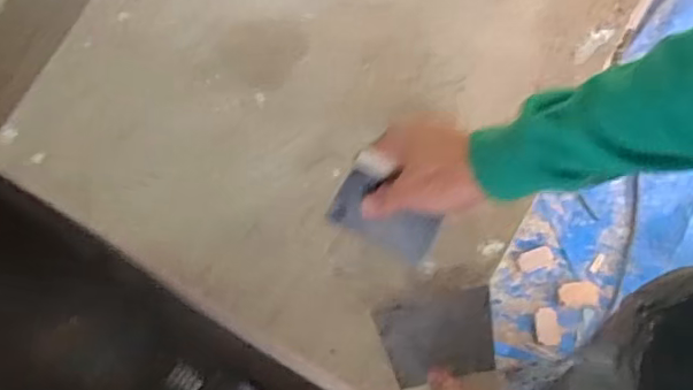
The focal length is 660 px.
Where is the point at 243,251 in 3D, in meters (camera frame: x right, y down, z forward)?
(-0.099, 0.054, 0.640)

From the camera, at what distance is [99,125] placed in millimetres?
701

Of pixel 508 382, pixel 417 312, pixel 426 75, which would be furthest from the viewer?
pixel 508 382

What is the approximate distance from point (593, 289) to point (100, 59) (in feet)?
3.420

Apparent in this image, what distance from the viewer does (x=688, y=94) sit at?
37.8cm

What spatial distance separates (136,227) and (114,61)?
18.7cm

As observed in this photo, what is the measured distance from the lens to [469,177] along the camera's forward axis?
477 millimetres

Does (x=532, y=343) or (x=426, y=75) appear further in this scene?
(x=532, y=343)

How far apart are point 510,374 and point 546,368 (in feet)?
0.234

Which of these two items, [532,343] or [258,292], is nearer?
[258,292]

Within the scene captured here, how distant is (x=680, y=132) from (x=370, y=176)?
0.749 feet

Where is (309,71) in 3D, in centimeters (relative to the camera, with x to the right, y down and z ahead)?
(-3.8, -12.8, 69.9)

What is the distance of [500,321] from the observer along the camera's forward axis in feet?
4.400

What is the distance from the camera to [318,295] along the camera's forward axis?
2.027ft

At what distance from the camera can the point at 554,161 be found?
438mm

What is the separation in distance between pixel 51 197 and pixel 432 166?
0.407 m

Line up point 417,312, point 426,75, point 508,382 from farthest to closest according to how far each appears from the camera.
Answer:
point 508,382 > point 426,75 > point 417,312

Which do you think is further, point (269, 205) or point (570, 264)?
point (570, 264)

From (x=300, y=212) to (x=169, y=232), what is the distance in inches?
5.09

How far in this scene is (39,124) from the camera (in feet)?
2.302

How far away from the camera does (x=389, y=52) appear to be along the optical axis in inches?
27.72

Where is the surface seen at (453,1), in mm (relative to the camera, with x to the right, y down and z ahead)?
(118, -212, 732)

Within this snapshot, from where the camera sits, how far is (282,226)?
646 millimetres
